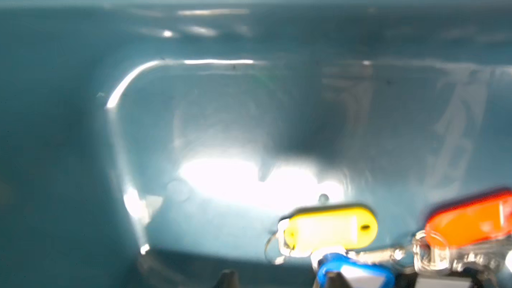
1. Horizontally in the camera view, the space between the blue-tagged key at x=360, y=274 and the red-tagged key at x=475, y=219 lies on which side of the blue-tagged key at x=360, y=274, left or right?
right
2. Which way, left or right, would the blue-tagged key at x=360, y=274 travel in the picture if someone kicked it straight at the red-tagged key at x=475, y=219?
right
